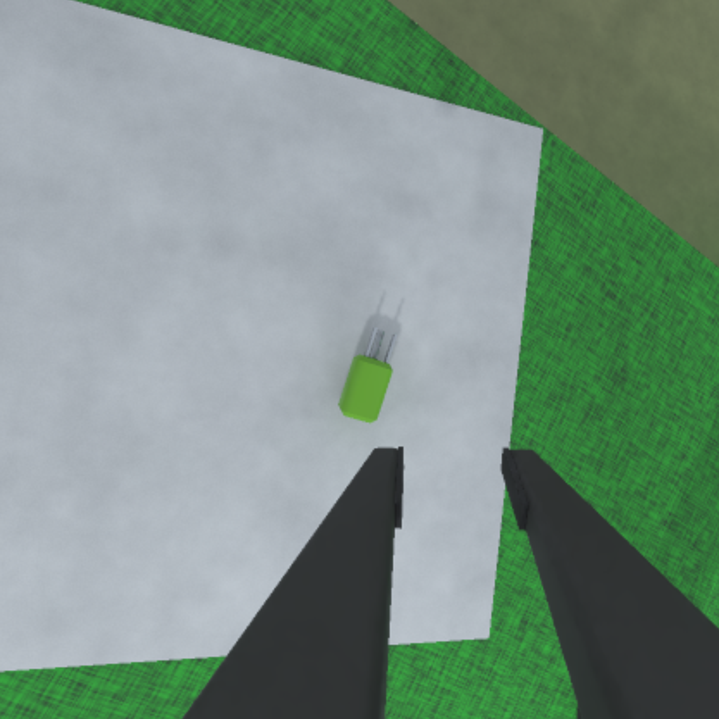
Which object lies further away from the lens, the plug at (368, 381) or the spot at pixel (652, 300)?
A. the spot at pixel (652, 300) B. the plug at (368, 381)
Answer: A.
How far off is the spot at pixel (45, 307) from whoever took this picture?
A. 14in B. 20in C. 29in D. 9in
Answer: D.
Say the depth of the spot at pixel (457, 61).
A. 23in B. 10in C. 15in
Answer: B.
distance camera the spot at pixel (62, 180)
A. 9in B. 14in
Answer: A.
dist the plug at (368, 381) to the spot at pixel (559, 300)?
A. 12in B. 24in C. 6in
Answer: C.
